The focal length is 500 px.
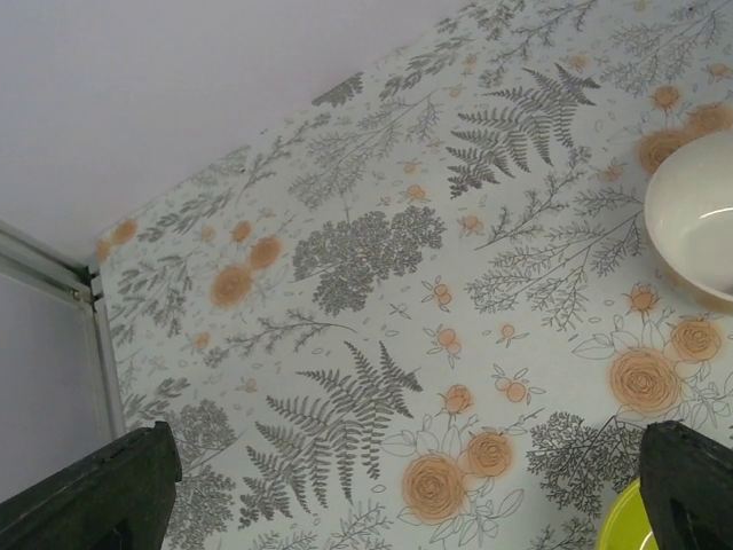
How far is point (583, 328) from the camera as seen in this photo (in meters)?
0.318

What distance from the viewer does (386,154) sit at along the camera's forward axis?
1.450ft

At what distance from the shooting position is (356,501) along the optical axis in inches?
12.66

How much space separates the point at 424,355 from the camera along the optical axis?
348 millimetres

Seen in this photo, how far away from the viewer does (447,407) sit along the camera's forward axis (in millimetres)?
327

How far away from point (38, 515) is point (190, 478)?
0.337m

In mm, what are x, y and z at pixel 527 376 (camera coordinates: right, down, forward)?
(105, 66, 318)

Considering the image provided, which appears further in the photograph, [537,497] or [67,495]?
[537,497]

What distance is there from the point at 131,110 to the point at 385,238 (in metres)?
0.253

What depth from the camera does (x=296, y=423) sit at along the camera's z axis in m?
0.359

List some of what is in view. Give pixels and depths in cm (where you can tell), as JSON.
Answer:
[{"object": "metal corner post", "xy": [92, 309], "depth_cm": 51.9}, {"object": "lime-yellow bowl", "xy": [624, 529]}]

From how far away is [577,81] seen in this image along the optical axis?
0.405m

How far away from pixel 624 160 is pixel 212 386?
362 millimetres

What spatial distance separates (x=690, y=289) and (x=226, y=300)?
343mm

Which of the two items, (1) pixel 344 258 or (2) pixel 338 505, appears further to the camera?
(1) pixel 344 258

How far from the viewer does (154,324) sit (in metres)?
0.447

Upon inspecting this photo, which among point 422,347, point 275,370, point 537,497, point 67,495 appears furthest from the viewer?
point 275,370

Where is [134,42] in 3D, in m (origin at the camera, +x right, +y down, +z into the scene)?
(-0.185, -0.185, 0.404)
